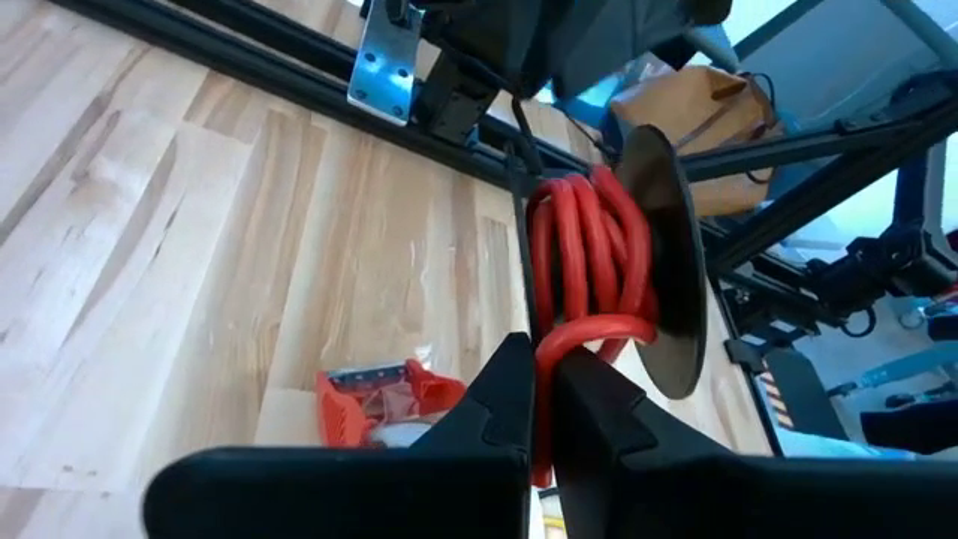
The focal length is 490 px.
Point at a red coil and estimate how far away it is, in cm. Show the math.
Location: (584, 210)
Endpoints: (538, 327), (654, 324)
Span in pixels = √((654 − 538)² + (327 − 324)²) = 116 px
Physical span ≈ 2.5 cm
Distance = focal length × physical span / span in pixels = 490 × 2.5 / 116 = 10.6 cm
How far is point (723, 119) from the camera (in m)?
1.185
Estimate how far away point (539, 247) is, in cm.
11.0
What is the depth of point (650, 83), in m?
1.229
